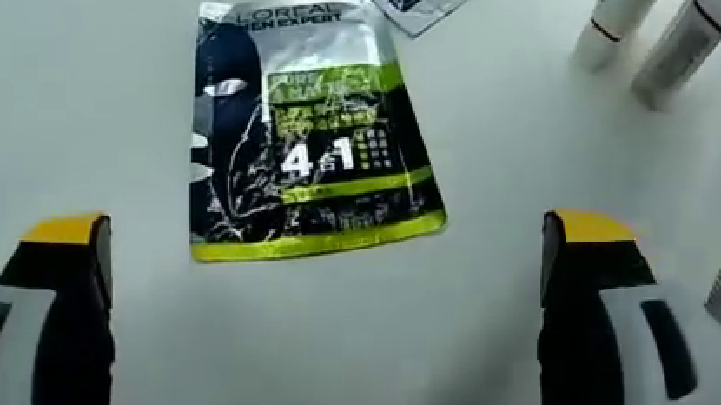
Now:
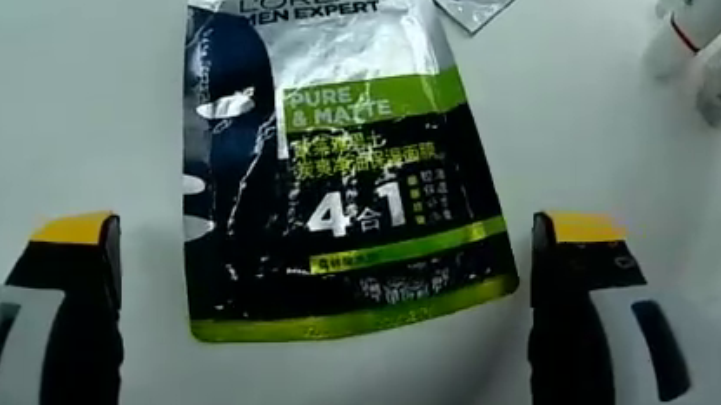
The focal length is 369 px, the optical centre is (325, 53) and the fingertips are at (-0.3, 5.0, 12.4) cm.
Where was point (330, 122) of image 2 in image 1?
[301, 96]
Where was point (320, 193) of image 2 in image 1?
[291, 145]
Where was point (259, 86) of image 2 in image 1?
[251, 72]
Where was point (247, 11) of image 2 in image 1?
[243, 21]
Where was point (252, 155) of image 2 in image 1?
[243, 120]
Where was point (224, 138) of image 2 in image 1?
[224, 109]
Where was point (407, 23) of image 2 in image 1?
[362, 29]
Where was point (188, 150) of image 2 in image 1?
[197, 116]
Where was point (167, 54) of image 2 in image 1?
[182, 52]
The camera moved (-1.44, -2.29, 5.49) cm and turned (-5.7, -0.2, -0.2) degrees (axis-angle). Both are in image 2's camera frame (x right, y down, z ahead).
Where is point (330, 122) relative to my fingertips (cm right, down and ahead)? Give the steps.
In image 1: (301, 96)
Lens distortion: small
Corrected for the turn = (301, 96) rotated by (5.7, 0.2, 0.2) degrees = (302, 59)
Disparity in y = 59 - 122 = -63 px
Pixels from centre = 59 - 53 = 6 px
Depth = (focal length · move down - pixels from centre · move ahead) / disparity = (369 · (-2.29) - 6 · 5.49) / (-63) = (-845.01 - 32.94) / (-63) = -877.95 / (-63) = 13.9 cm
Right of the camera = (x - centre x) · depth / focal length = (330 - 325) · 13.9 / 369 = 0.2 cm
Down from the camera = (y - centre y) · depth / focal length = (122 - 53) · 13.9 / 369 = 2.6 cm
From the fingertips = (right, down, depth) - fingertips = (0.2, 2.6, 13.9) - (-0.3, 5.0, 12.4) = (0.5, -2.4, 1.5) cm
Between the fingers? no
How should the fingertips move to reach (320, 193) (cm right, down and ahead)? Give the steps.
In image 1: (291, 145)
Lens distortion: small
Corrected for the turn = (291, 145) rotated by (5.7, 0.2, 0.2) degrees = (293, 107)
Disparity in y = 107 - 193 = -86 px
Pixels from centre = 107 - 53 = 54 px
Depth = (focal length · move down - pixels from centre · move ahead) / disparity = (369 · (-2.29) - 54 · 5.49) / (-86) = (-845.01 - 296.46) / (-86) = -1141.47 / (-86) = 13.3 cm
Right of the camera ≈ -0.2 cm
Down from the camera ≈ 5.3 cm
From the fingertips = (right, down, depth) - fingertips = (-0.2, 5.3, 13.3) - (-0.3, 5.0, 12.4) = (0.1, 0.3, 0.9) cm
Between the fingers? maybe
